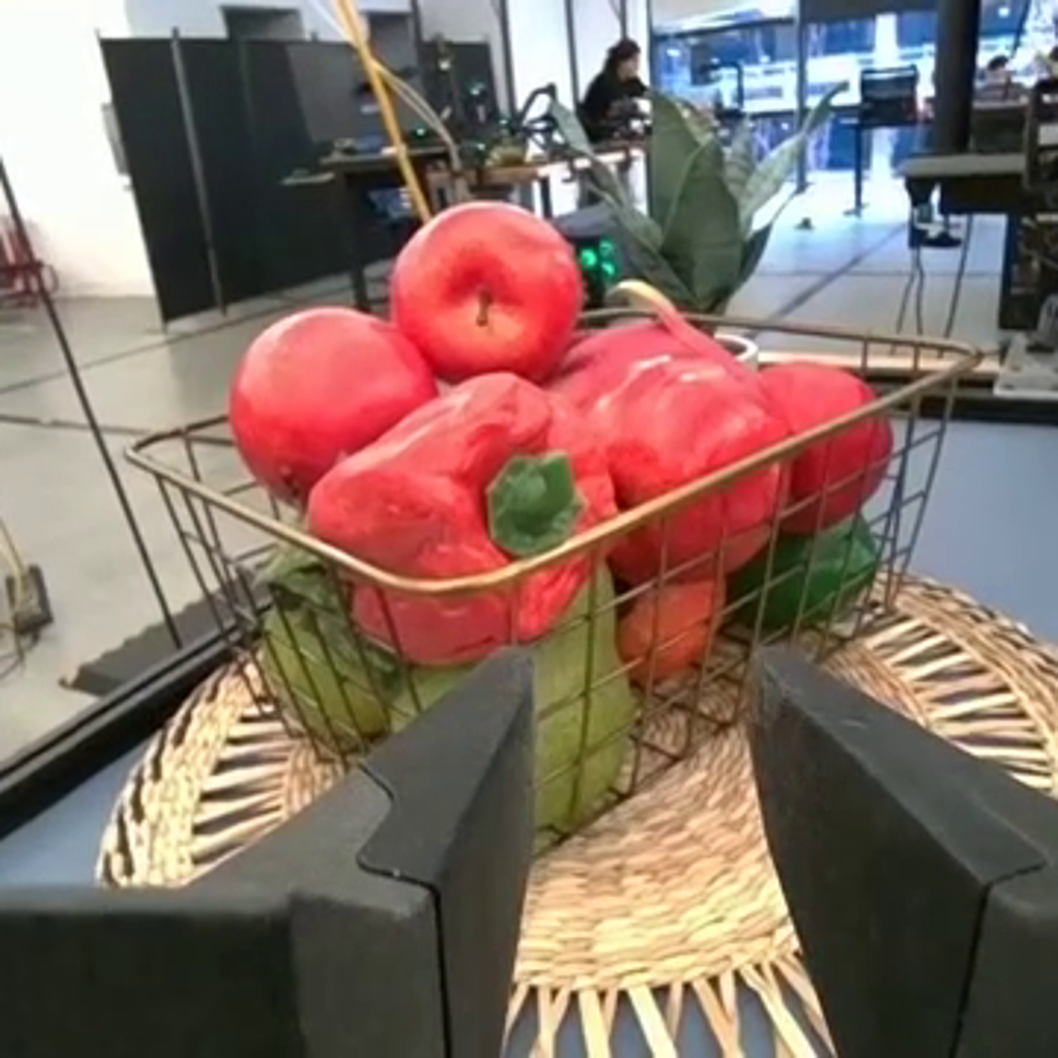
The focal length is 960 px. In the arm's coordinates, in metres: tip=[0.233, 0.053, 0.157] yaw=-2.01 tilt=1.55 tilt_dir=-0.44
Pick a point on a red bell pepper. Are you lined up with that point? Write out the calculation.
Red bell pepper: pixel (459, 515)
Spot straight below the gripper: below the picture
Offset right in the picture ≈ -0.037 m
Offset up in the picture ≈ 0.133 m
Picture right, in the arm's axes = (cos(yaw), sin(yaw)) = (cos(-2.01), sin(-2.01)) = (-0.425, -0.905)
Picture up, in the arm's axes = (-sin(yaw), cos(yaw)) = (0.905, -0.425)
Move = offset right * picture right + offset up * picture up = -0.037 * (-0.425, -0.905) + 0.133 * (0.905, -0.425) = (0.136, -0.023) m
Target = tip + move = (0.233, 0.053) + (0.136, -0.023) = (0.369, 0.030) m
Distance to move = sqrt(0.136^2 + (-0.023)^2) = 0.138 m
Lined up (within 0.02 m)? 0.138 >= 0.02, so no
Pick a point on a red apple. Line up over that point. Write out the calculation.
Red apple: pixel (486, 289)
Spot straight below the gripper: below the picture
Offset right in the picture ≈ -0.037 m
Offset up in the picture ≈ 0.290 m
Picture right, in the arm's axes = (cos(yaw), sin(yaw)) = (cos(-2.01), sin(-2.01)) = (-0.425, -0.905)
Picture up, in the arm's axes = (-sin(yaw), cos(yaw)) = (0.905, -0.425)
Move = offset right * picture right + offset up * picture up = -0.037 * (-0.425, -0.905) + 0.290 * (0.905, -0.425) = (0.278, -0.090) m
Target = tip + move = (0.233, 0.053) + (0.278, -0.090) = (0.511, -0.037) m
Distance to move = sqrt(0.278^2 + (-0.090)^2) = 0.292 m
Lined up before moving (within 0.02 m)? 0.292 >= 0.02, so no
